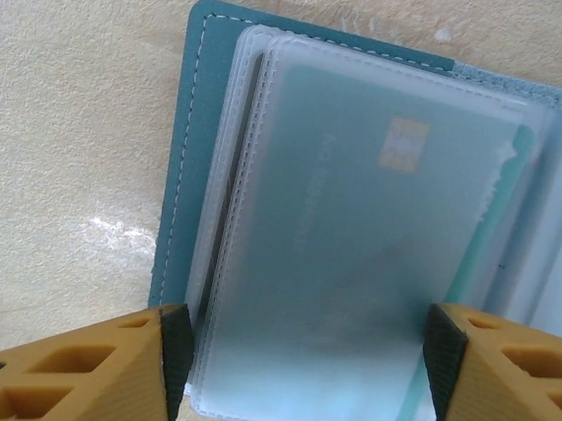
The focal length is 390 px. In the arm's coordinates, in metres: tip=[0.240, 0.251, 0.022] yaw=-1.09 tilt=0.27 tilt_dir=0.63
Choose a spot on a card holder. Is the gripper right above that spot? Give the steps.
Card holder: at (175, 224)
Where the gripper would land: (308, 322)
Gap right in the image ~ -0.033 m
Gap up in the image ~ 0.023 m
Image right, in the arm's axes = (cos(yaw), sin(yaw)) = (cos(-1.09), sin(-1.09)) = (0.462, -0.887)
Image up, in the arm's axes = (-sin(yaw), cos(yaw)) = (0.887, 0.462)
Move = gap right * image right + gap up * image up = -0.033 * (0.462, -0.887) + 0.023 * (0.887, 0.462) = (0.005, 0.040) m
New position = tip + move = (0.240, 0.251) + (0.005, 0.040) = (0.245, 0.291) m
Length of the move = sqrt(0.005**2 + 0.040**2) = 0.040 m
Lined up (within 0.02 m)? 0.040 >= 0.02, so no
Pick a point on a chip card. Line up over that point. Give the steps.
Chip card: at (386, 244)
Where the gripper would land: (308, 322)
Gap right in the image ~ 0.017 m
Gap up in the image ~ 0.020 m
Image right, in the arm's axes = (cos(yaw), sin(yaw)) = (cos(-1.09), sin(-1.09)) = (0.462, -0.887)
Image up, in the arm's axes = (-sin(yaw), cos(yaw)) = (0.887, 0.462)
Move = gap right * image right + gap up * image up = 0.017 * (0.462, -0.887) + 0.020 * (0.887, 0.462) = (0.026, -0.006) m
New position = tip + move = (0.240, 0.251) + (0.026, -0.006) = (0.266, 0.245) m
Length of the move = sqrt(0.026**2 + (-0.006)**2) = 0.027 m
Lined up before the move (within 0.02 m)? 0.027 >= 0.02, so no
